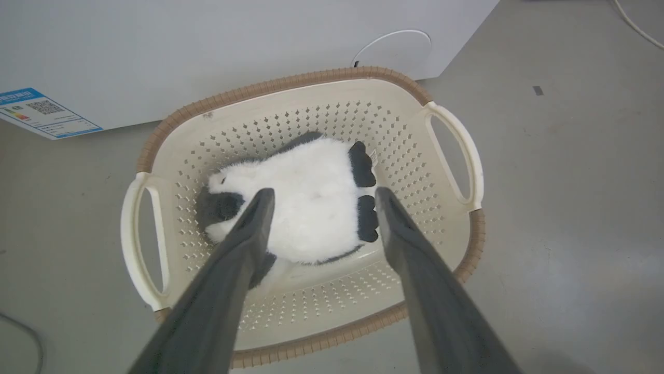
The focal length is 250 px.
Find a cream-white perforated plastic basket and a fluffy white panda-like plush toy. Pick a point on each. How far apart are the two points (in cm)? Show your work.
Cream-white perforated plastic basket: pixel (290, 81), depth ≈ 26.9 cm
Fluffy white panda-like plush toy: pixel (311, 208), depth ≈ 25.7 cm
Gap in the image plane ≈ 13.5 cm
Depth gap = 26.9 − 25.7 = 1.2 cm
Straight-line distance = √(gap in the image plane² + depth gap²) = √(13.5² + 1.2²) = 13.6 cm
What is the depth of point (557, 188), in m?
0.425
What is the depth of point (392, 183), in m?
0.378
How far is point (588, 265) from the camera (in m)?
0.388
